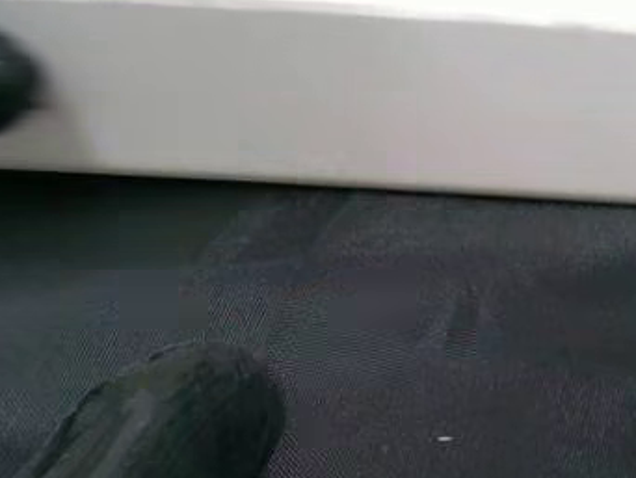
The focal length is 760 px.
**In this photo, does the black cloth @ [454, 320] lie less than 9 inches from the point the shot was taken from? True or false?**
True.

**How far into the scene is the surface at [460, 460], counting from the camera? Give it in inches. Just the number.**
4

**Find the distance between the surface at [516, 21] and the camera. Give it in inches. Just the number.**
4

